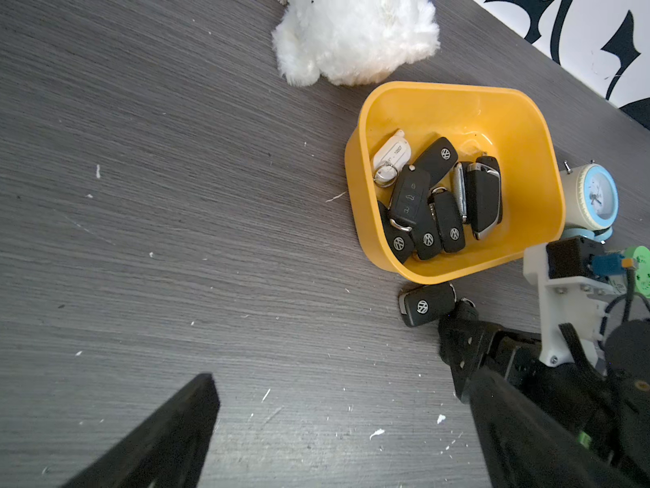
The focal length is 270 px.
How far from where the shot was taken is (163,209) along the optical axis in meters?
0.225

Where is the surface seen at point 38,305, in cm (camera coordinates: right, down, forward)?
(-19.1, 3.8, 19.6)

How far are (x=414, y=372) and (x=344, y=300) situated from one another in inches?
4.12

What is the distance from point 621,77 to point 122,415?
2.811 feet

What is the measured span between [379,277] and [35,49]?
324 millimetres

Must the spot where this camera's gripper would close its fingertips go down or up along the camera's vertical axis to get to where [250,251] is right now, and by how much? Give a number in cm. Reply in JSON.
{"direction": "up", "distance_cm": 4.2}

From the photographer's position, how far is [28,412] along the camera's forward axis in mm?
189

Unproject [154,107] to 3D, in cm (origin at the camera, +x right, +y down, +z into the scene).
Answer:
(-14.0, -10.6, 23.2)

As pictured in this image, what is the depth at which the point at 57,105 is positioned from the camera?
0.693 ft

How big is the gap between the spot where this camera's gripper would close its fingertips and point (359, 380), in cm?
18.0

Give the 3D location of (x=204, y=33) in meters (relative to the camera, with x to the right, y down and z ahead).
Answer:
(-0.109, -0.180, 0.251)

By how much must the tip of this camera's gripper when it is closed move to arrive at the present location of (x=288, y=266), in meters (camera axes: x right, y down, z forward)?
(-0.038, -0.029, 0.155)

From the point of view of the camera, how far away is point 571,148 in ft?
1.377

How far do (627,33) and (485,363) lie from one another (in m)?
0.589

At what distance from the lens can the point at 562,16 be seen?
0.411 metres

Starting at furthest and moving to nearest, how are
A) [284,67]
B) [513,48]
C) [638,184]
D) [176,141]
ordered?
[638,184] > [513,48] > [284,67] > [176,141]

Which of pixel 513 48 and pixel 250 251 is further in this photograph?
pixel 513 48

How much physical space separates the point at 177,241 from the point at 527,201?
1.243 ft

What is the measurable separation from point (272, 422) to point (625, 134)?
2.494 feet

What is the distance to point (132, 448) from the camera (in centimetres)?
6.8

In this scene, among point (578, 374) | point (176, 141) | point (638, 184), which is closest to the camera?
point (578, 374)

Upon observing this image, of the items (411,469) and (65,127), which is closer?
(65,127)

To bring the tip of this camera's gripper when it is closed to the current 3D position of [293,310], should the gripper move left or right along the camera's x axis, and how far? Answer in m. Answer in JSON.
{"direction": "left", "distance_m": 0.033}

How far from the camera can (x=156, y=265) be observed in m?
0.219

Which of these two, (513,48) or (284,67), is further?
(513,48)

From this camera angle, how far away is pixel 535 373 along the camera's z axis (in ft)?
0.629

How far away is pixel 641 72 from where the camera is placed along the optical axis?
45.6 cm
